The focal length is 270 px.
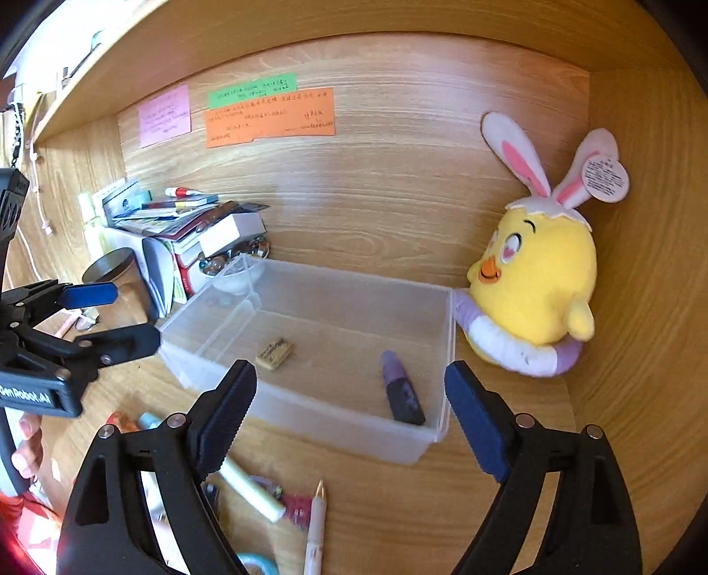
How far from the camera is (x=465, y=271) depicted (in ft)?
1.179

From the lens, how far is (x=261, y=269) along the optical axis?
330mm

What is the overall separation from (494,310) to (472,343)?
0.119 feet

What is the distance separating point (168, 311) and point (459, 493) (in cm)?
43.8

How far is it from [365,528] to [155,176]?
60.5cm

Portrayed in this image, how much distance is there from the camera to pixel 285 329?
1.081ft

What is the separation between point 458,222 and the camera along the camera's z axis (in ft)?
1.064

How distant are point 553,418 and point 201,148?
59.3 centimetres

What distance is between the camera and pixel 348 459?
0.201 metres

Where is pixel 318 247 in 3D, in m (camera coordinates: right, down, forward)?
(-0.044, -0.068, 0.399)

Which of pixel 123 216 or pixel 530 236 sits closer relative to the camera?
pixel 530 236

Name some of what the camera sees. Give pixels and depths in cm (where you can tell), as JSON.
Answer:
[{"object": "clear plastic bin", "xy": [309, 411]}, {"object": "pen", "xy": [315, 521], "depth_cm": 14.9}, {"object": "beige eraser", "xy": [275, 352], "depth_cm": 28.6}, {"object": "yellow chick plush", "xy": [536, 283], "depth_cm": 19.0}, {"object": "purple-and-black small bottle", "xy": [400, 389], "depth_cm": 23.0}]

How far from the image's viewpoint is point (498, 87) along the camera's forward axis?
8.25 inches

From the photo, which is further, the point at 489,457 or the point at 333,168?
the point at 333,168

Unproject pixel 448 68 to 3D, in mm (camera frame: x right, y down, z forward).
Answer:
(113, -254, 214)

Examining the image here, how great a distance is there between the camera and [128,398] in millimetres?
231

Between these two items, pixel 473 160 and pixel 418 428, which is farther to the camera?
pixel 473 160

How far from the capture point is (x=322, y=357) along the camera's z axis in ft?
0.959
